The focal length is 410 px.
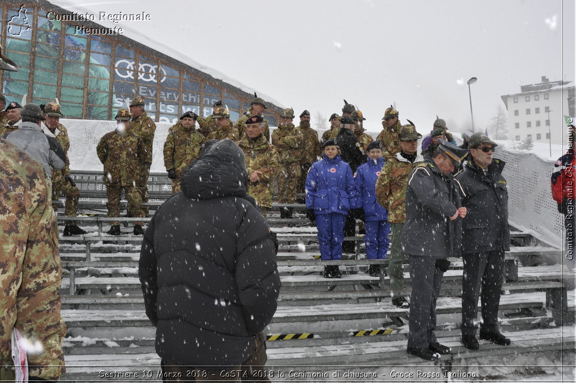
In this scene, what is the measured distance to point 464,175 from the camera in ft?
15.8

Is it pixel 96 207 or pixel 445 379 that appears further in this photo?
pixel 96 207

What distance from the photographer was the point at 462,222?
469 cm

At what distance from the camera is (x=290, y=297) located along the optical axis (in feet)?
16.1

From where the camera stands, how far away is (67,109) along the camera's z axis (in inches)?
787

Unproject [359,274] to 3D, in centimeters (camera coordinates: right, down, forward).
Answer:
(110, 127, 634)

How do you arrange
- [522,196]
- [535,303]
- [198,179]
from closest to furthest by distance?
[198,179] → [535,303] → [522,196]

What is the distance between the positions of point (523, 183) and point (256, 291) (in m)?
8.72

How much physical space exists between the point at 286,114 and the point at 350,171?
3.72 metres

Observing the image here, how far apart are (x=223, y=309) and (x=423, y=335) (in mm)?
2824

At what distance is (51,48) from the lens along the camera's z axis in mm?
19812

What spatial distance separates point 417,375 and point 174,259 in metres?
3.10

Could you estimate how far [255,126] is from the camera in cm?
637

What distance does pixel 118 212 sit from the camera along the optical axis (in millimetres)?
7859

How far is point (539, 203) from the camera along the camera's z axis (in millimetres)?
8305

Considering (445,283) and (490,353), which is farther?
(445,283)

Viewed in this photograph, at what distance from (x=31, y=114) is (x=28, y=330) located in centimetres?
468

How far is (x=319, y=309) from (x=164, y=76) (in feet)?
62.8

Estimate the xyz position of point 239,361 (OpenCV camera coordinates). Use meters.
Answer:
(-0.25, 0.89, 2.15)

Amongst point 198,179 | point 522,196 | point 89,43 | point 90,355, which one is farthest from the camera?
point 89,43

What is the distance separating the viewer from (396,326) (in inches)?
196

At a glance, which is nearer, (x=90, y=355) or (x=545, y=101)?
(x=90, y=355)

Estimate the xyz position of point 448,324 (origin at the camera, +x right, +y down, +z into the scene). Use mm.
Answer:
(1980, 1644, 5070)
